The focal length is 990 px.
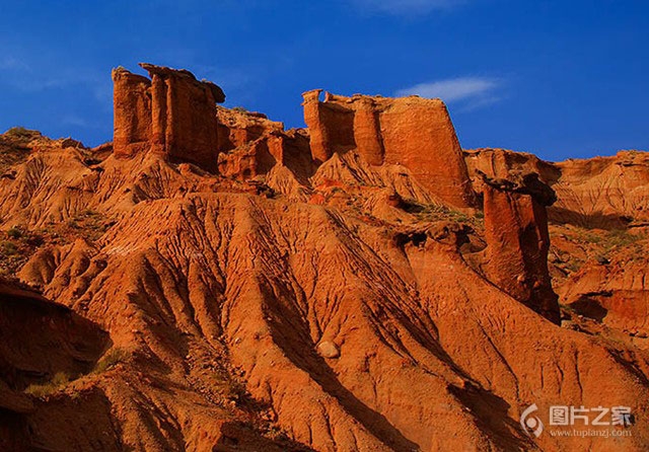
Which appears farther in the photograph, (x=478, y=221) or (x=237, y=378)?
(x=478, y=221)

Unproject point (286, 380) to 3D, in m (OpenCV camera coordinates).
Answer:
(-1.14, 4.63, 29.55)

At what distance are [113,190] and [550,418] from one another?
81.8 feet

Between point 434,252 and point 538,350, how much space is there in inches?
238

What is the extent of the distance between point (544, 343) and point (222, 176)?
21.2 m

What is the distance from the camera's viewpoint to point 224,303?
34250mm

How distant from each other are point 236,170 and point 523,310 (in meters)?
30.6

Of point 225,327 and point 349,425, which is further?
point 225,327

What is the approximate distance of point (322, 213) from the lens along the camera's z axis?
40094 mm

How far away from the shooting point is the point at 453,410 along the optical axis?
2983 centimetres

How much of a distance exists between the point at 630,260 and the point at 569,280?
12.7 ft

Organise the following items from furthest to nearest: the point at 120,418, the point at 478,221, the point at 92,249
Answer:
the point at 478,221
the point at 92,249
the point at 120,418

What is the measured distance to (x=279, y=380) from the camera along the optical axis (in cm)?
2962

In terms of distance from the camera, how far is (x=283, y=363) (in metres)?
30.2

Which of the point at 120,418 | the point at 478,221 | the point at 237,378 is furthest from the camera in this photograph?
the point at 478,221

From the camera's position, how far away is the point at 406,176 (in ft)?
213

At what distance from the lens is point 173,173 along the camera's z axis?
48562 millimetres

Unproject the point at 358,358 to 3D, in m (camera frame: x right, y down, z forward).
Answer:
(1.10, 4.30, 32.06)

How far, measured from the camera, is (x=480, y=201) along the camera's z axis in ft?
219

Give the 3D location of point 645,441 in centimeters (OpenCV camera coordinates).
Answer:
(1025, 688, 3153)

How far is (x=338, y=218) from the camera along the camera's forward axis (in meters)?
40.9

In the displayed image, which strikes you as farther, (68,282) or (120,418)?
(68,282)

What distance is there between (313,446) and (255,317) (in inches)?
253
